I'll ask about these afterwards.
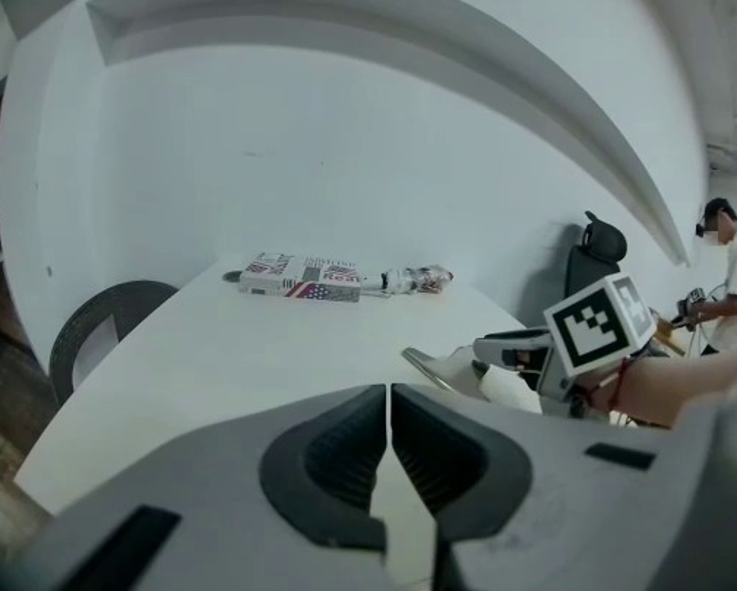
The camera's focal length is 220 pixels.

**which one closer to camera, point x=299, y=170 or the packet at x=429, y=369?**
the packet at x=429, y=369

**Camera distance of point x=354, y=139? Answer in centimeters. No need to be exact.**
46 centimeters

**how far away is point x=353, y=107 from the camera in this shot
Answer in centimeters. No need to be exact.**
43 centimeters

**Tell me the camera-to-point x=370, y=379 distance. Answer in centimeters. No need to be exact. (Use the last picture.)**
29 centimeters

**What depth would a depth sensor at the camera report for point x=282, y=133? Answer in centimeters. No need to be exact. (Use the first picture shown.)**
43 centimeters

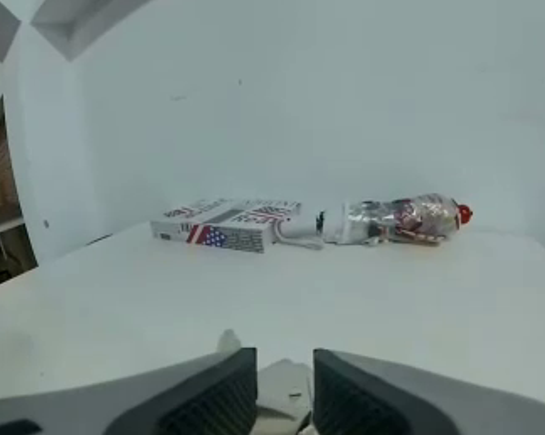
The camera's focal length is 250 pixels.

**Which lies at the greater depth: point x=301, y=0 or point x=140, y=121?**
point x=140, y=121

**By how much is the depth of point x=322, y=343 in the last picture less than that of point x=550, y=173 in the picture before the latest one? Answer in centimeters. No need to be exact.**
38 centimeters

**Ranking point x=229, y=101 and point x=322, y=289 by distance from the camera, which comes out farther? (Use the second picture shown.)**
point x=229, y=101

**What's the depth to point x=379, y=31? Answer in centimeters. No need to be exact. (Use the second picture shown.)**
34 centimeters

